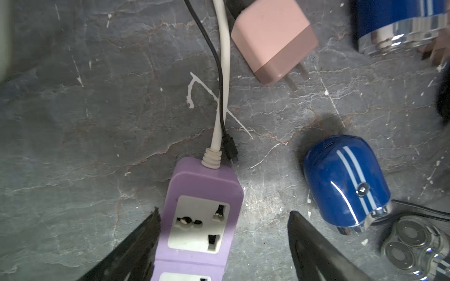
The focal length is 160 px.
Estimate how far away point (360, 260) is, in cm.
16.6
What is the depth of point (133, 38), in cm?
11.1
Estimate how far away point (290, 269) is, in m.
0.15
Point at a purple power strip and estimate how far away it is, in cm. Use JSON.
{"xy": [196, 180], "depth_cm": 9.8}
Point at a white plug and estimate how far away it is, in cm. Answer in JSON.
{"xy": [199, 223], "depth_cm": 10.2}
